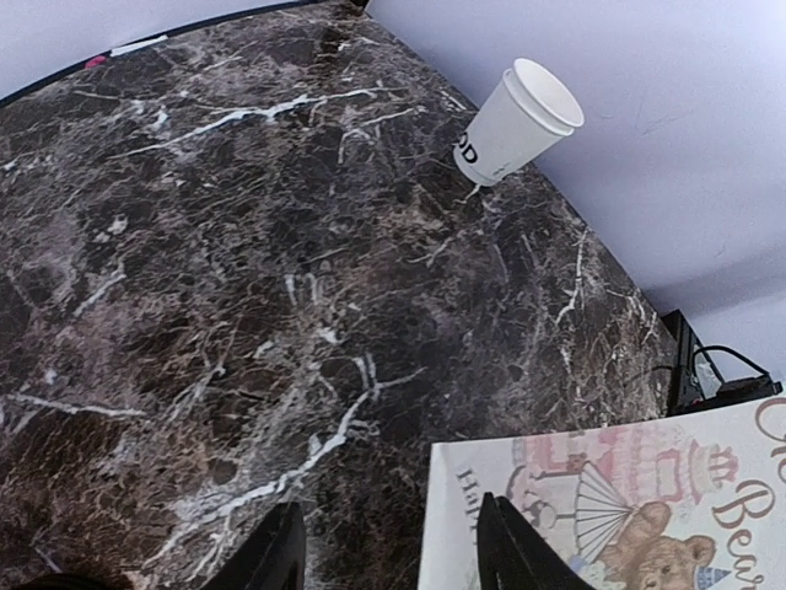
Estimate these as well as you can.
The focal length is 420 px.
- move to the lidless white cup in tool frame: right 117 mm / up 95 mm / forward 322 mm
